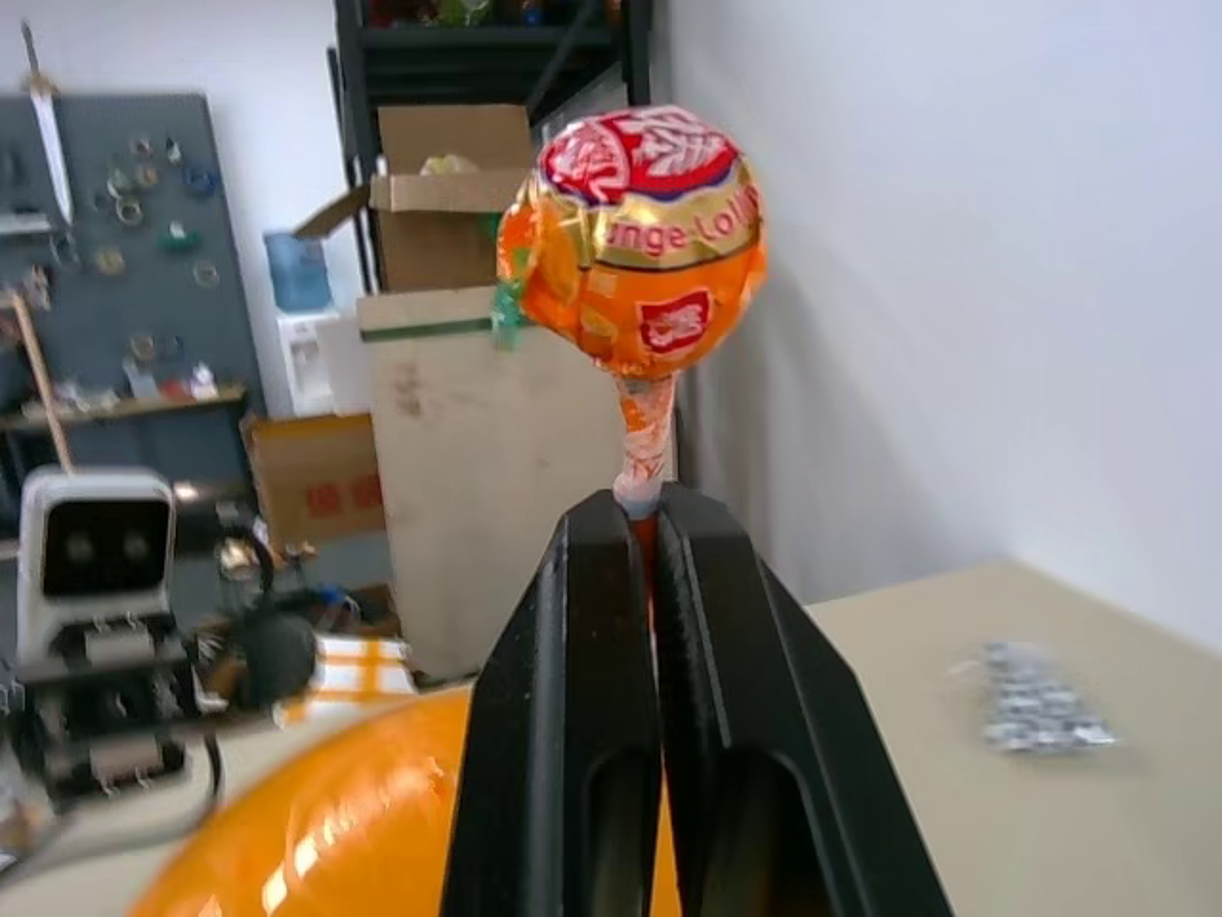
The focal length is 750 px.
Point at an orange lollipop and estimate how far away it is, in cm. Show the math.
Location: (636, 234)
Endpoints: (499, 232), (722, 341)
Apparent size = √((722 − 499)² + (341 − 232)²) = 248 px
True size ≈ 3.0 cm
Distance from the camera = focal length × true size ÷ apparent size = 750 × 3.0 ÷ 248 = 9.1 cm
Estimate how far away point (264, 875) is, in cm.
19.9
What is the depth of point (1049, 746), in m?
0.47
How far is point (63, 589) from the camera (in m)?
0.26
